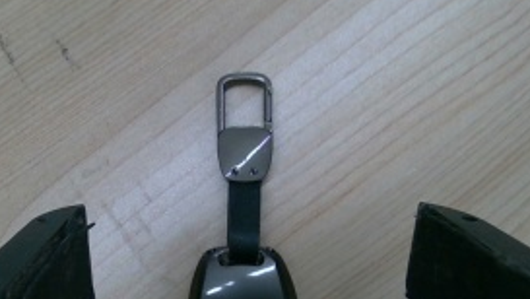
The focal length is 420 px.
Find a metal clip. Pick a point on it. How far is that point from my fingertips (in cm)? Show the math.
Where the fingertips would meet: at (240, 232), depth ≈ 11.4 cm
Metal clip: at (245, 140), depth ≈ 15.8 cm
Forward = object depth - fingertip depth = 15.8 - 11.4 = 4.4 cm
Right of the fingertips ≈ 0.6 cm
Down from the fingertips ≈ -3.1 cm
Total distance = √(forward² + right² + down²) = √(4.4² + 0.6² + (-3.1)²) = 5.4 cm
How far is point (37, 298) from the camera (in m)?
0.073
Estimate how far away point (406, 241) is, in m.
0.159
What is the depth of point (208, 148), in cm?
16.7
